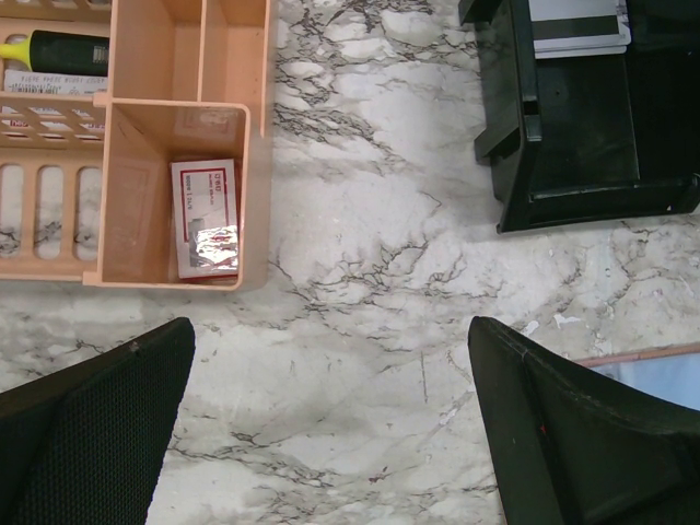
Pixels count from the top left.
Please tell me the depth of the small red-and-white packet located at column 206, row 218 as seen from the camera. Roughly 28.1 cm.
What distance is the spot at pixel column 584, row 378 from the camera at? Roughly 9.2 cm.
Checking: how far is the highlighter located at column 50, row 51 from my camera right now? Roughly 27.9 cm.
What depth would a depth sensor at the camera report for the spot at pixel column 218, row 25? Roughly 26.5 cm.
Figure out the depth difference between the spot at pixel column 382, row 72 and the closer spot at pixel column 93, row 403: Roughly 21.8 cm.
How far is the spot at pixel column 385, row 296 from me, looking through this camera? Roughly 30.2 cm.
